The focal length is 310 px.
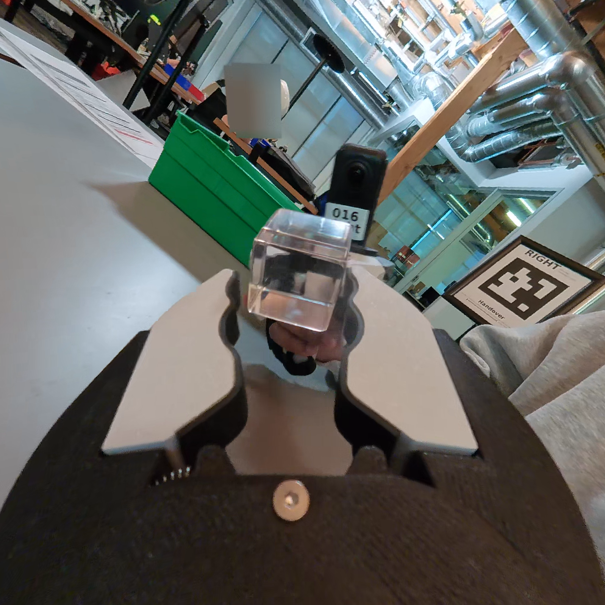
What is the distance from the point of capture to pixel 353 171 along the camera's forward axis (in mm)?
257

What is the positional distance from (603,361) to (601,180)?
3.10m

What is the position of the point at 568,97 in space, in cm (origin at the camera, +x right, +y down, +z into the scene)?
(185.5, -144.2, 212.3)

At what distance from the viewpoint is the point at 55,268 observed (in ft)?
0.62

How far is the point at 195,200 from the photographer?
0.42 metres

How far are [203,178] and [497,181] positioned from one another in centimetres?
452.5

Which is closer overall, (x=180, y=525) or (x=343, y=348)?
(x=180, y=525)

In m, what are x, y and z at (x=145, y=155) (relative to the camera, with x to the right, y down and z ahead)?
(-0.266, -0.250, 0.502)

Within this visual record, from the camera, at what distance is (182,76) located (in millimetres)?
3689

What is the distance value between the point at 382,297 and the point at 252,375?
178 mm

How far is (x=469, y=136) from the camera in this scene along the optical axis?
146.01 inches

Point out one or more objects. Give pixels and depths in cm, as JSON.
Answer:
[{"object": "cube", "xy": [298, 275], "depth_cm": 12.2}, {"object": "green bin", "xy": [216, 188], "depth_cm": 40.5}, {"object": "framed marker board", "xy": [522, 283], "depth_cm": 88.3}, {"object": "paper sheet", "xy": [62, 86], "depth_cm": 45.8}]

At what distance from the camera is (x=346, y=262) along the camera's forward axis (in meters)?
0.12

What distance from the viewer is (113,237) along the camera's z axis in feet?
0.85

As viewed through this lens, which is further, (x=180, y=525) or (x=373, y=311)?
(x=373, y=311)

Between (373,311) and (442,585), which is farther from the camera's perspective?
(373,311)

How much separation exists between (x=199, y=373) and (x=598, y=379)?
1.226 ft

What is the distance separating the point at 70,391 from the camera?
0.14 m
